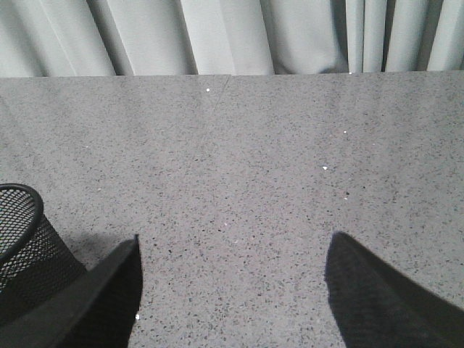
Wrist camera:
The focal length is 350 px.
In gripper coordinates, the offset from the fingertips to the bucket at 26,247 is 14.4 cm to the left, 6.9 cm down and 11.7 cm forward.
